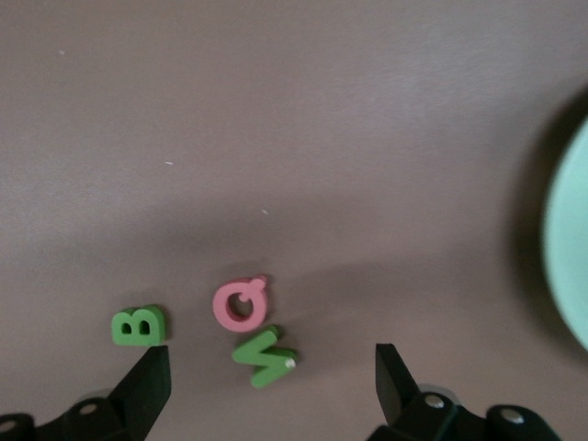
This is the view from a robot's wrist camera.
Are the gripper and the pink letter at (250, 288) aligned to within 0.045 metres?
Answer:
Yes
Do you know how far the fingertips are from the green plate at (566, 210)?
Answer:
Something like 17.7 centimetres.
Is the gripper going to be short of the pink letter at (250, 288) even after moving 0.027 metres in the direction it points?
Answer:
Yes
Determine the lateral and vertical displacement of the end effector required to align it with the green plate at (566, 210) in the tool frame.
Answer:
Move the gripper 16.2 centimetres to the right and 6.2 centimetres up.
